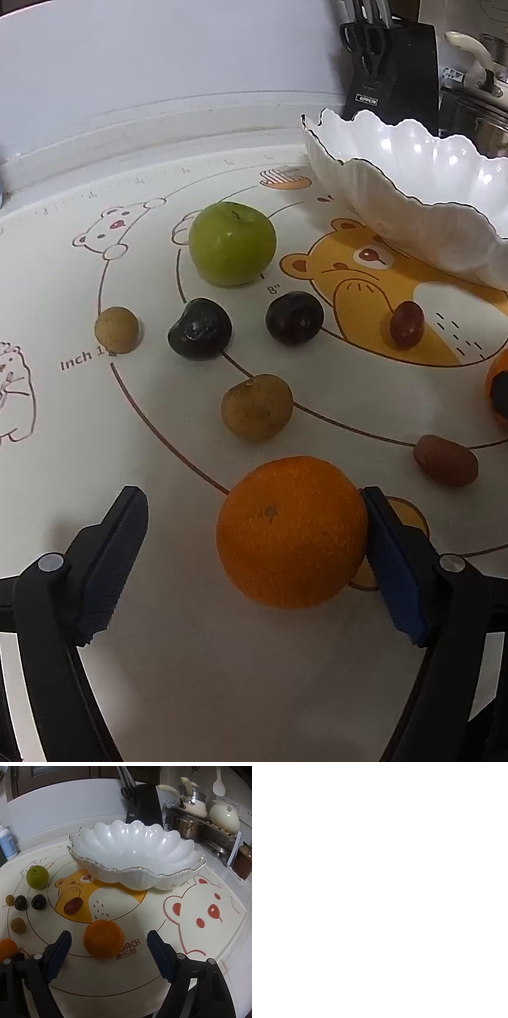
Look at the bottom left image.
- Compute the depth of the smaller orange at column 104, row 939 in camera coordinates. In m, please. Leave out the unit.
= 0.115
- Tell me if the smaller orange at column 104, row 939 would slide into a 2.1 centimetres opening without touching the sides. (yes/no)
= No
